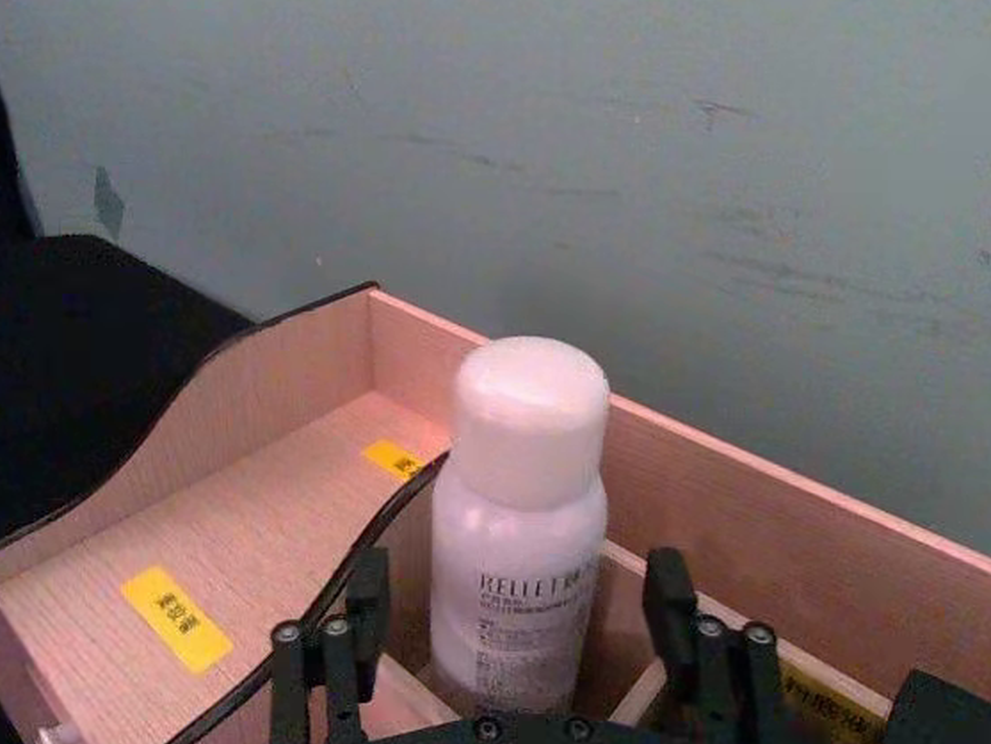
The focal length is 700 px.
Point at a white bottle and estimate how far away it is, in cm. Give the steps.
Location: (518, 492)
Edge pixels: (432, 524), (603, 528)
Apparent size = √((603 - 432)² + (528 - 524)²) = 171 px
Real size ≈ 4.2 cm
Distance = focal length · real size / apparent size = 700 · 4.2 / 171 = 17.2 cm
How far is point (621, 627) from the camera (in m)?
0.205
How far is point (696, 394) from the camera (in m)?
0.335
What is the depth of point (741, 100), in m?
0.270
